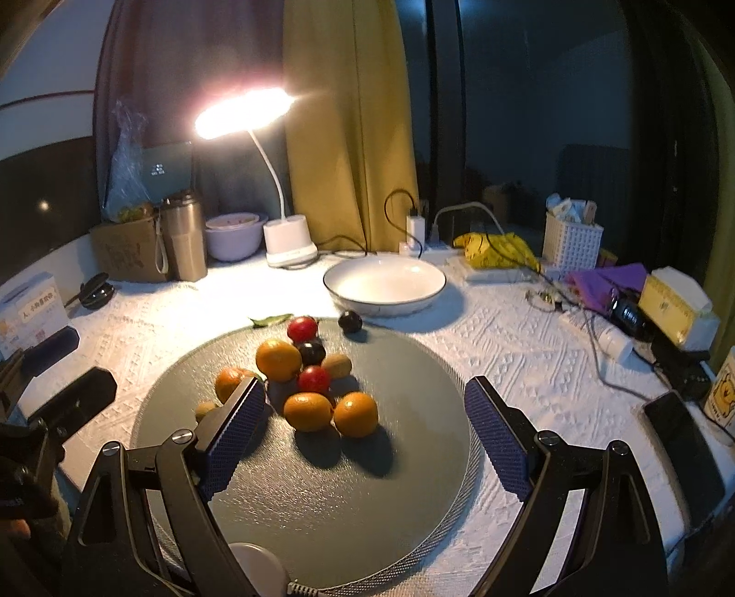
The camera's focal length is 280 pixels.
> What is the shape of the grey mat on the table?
The grey mat is round.
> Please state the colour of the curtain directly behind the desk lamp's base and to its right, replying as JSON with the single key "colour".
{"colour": "yellow"}
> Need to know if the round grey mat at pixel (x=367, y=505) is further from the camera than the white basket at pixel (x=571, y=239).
nope
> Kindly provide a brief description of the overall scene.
A table with a white patterned cloth stands by a dark window, illuminated by a desk lamp. Small orange, red, dark and brownish fruit-like items rest on a mat in front of a shallow dish, while various household items, including a tumbler, a tissue pack and a phone, are arranged around the edges. Black gripper jaws with blue pads extend into the foreground.
